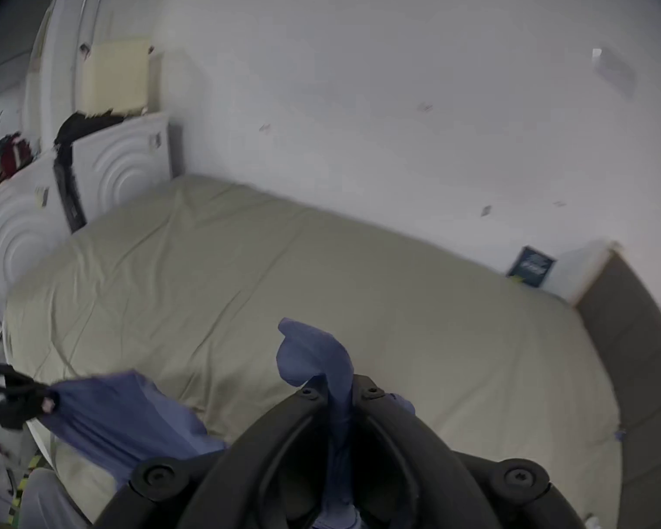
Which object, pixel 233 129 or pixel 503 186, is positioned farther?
pixel 233 129

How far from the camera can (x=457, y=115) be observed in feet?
2.199

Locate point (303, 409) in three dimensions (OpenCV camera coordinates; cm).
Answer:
(-1.1, 5.3, 8.0)

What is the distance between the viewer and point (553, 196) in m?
0.640

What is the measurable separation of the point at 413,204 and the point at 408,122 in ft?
1.030

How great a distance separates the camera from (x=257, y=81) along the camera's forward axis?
33.81 inches

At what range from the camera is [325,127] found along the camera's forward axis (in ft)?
2.867

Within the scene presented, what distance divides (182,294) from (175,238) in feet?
0.846

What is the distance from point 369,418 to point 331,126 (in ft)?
3.231

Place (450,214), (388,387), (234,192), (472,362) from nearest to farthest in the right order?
(388,387), (472,362), (450,214), (234,192)

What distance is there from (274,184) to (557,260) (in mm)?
1303

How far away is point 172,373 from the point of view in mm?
366

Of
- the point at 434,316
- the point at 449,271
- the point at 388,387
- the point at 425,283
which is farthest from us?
the point at 449,271

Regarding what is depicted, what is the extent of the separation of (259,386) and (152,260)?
1.588ft

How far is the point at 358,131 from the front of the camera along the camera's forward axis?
2.753 feet

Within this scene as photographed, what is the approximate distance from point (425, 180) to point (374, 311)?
1.850 ft

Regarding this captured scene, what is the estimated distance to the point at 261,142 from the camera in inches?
39.81

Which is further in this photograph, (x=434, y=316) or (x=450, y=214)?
(x=450, y=214)

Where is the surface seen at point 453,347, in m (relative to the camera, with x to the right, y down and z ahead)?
(0.279, 0.188, 0.496)

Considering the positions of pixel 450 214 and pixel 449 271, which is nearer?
pixel 449 271

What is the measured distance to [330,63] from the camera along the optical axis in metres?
0.728

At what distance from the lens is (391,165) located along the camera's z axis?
861mm

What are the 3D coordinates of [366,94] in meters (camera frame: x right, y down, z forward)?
(0.121, -0.616, 0.753)
